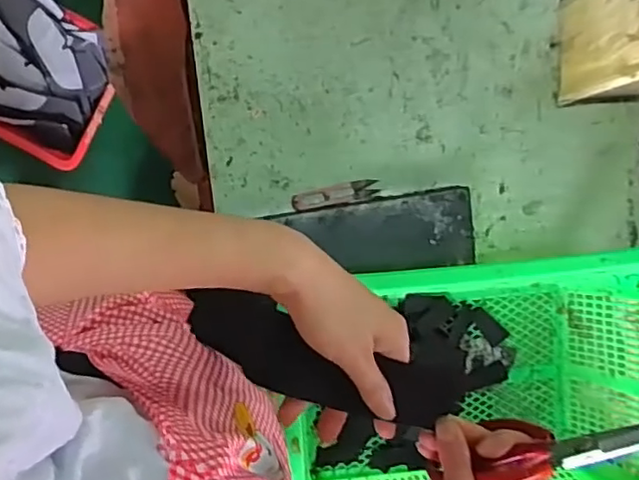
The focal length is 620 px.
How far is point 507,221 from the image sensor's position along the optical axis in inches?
31.70

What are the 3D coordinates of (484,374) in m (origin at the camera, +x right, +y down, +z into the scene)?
(0.191, 0.160, 0.767)

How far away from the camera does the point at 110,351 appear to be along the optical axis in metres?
0.448

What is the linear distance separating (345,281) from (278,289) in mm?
43

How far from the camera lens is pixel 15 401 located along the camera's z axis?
0.171 m

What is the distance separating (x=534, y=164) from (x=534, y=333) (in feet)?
0.664

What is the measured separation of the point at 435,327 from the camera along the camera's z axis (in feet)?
2.455

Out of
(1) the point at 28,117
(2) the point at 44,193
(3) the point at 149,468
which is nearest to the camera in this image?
(3) the point at 149,468

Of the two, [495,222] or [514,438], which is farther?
[495,222]

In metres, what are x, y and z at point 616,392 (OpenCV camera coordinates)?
(0.322, 0.171, 0.743)

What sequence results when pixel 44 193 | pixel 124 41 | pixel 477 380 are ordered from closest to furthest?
1. pixel 44 193
2. pixel 124 41
3. pixel 477 380

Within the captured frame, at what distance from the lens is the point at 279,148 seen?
0.725 metres

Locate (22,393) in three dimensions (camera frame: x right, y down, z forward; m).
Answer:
(-0.092, 0.047, 0.175)

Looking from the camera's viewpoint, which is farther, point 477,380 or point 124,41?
point 477,380

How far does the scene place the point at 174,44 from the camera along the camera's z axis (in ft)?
2.283

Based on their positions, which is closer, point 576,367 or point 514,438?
point 514,438

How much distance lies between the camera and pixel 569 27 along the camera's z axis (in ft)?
2.543

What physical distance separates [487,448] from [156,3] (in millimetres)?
563

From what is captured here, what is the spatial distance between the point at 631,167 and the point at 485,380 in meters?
0.323

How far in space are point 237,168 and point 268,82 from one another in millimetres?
103

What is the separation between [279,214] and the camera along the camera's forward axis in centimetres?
72.8

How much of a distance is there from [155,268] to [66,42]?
1115 millimetres

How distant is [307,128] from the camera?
0.731 metres
